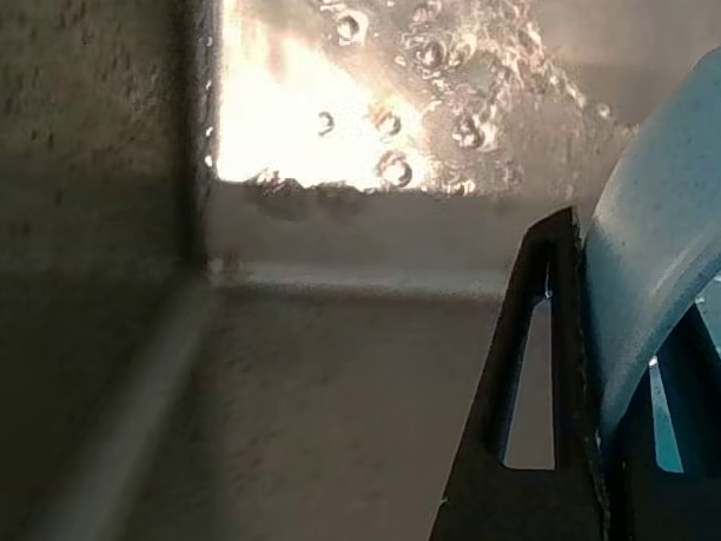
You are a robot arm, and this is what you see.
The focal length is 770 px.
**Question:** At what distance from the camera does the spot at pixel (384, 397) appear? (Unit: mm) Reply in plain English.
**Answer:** 302mm from the camera.

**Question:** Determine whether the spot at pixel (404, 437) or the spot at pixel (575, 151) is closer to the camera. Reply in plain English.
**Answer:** The spot at pixel (404, 437) is nearer the lens.

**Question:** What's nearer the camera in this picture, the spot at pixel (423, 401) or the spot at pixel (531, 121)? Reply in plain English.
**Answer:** The spot at pixel (423, 401).

